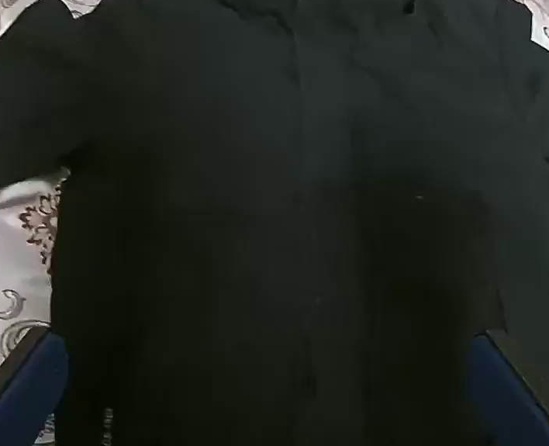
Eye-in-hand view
The camera's distance to the surface at (536, 108) comes out to 0.477 meters.
The surface at (234, 210) sits 0.436 meters from the camera.
In the real scene, the surface at (536, 108) and the surface at (323, 108) are separated by 0.248 meters, point to point.
The picture puts the surface at (326, 330) at a depth of 0.415 meters.
Comparing the surface at (2, 271) and the surface at (323, 108), the smaller distance from the camera belongs to the surface at (2, 271).
Judging by eye, the surface at (336, 223) is 0.457 meters from the camera.
The depth of the surface at (423, 42) is 0.505 meters.
